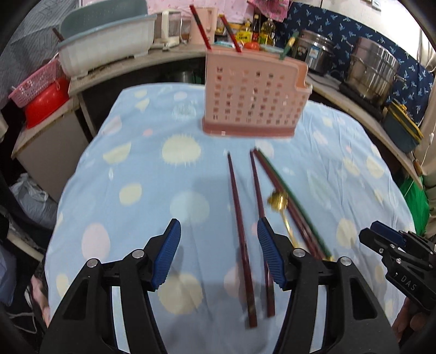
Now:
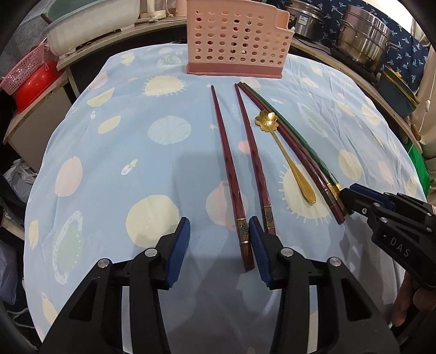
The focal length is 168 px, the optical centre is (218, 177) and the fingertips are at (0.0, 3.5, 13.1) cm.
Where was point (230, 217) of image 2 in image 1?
[242, 292]
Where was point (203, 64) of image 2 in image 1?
[220, 125]
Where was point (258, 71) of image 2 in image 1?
[273, 132]
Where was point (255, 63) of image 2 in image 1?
[271, 124]
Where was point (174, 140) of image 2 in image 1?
[195, 220]
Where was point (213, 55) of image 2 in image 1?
[230, 116]
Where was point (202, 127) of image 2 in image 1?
[220, 206]
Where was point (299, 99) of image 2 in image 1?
[309, 165]
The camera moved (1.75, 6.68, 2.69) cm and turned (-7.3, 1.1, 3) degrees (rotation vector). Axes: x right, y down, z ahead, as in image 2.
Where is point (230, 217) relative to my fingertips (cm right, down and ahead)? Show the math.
Same point in image 1: (242, 292)
Lens distortion: too large to triangulate
Depth ≈ 12.9 cm
Right of the camera ≈ 1.0 cm
Down from the camera ≈ 3.2 cm
Offset = (right, down, depth) - fingertips = (1.0, 3.2, 12.9) - (0.0, 3.5, 13.1) = (1.0, -0.3, -0.2) cm
Between the fingers? yes
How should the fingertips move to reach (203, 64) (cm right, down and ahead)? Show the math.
Same point in image 1: (220, 125)
Lens distortion: too large to triangulate
Depth ≈ 23.7 cm
Right of the camera ≈ -2.5 cm
Down from the camera ≈ -19.0 cm
Offset = (right, down, depth) - fingertips = (-2.5, -19.0, 23.7) - (0.0, 3.5, 13.1) = (-2.5, -22.5, 10.6) cm
Between the fingers? no
